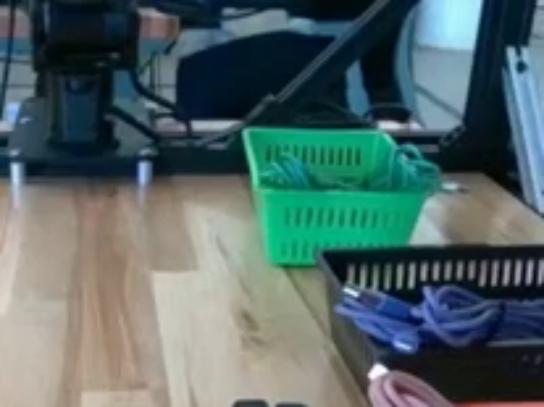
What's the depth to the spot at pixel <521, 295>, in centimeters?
~50.3 centimeters.
